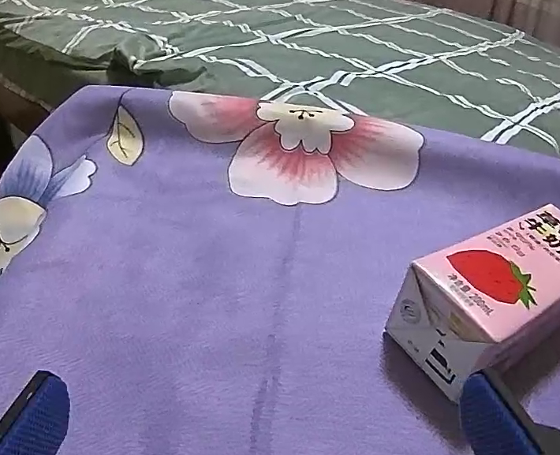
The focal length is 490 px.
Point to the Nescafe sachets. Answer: I'd need a view that shows the Nescafe sachets, and this one doesn't.
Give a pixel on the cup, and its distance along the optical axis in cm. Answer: I'd need a view that shows the cup, and this one doesn't.
